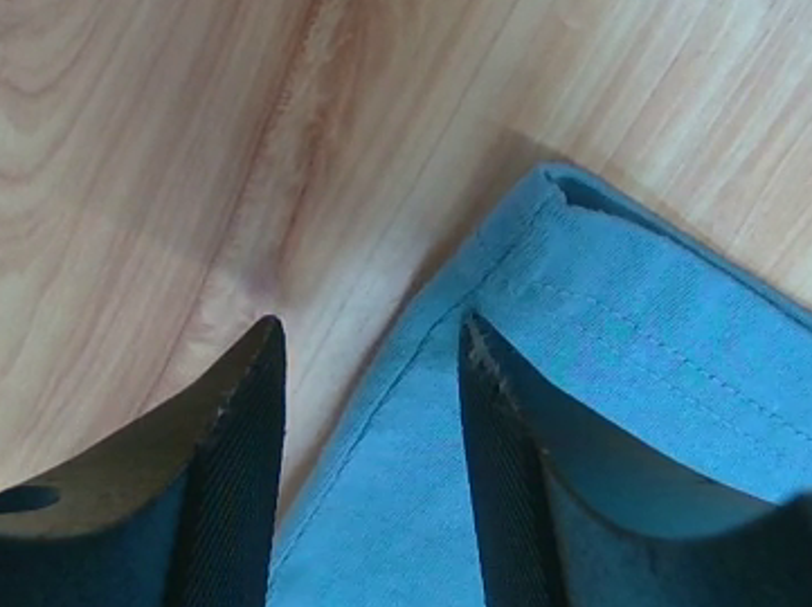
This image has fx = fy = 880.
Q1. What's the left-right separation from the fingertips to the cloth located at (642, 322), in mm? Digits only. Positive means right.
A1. +45

